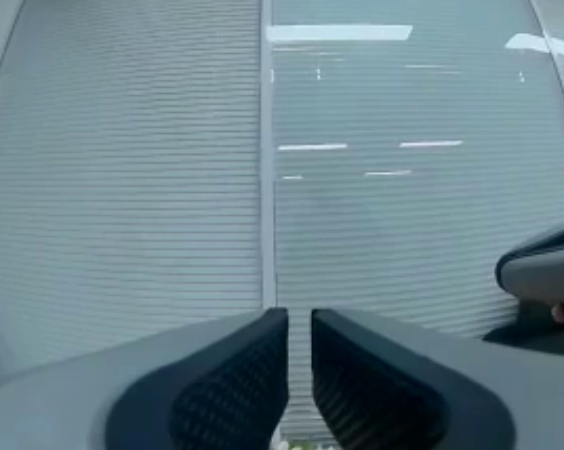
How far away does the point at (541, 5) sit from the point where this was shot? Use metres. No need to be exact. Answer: 0.90 m
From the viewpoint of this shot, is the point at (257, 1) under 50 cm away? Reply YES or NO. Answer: NO
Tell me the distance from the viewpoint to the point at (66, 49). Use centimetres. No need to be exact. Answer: 94 cm
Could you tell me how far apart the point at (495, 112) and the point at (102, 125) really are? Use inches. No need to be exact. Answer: 52 in
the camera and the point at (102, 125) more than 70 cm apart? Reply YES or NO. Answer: YES
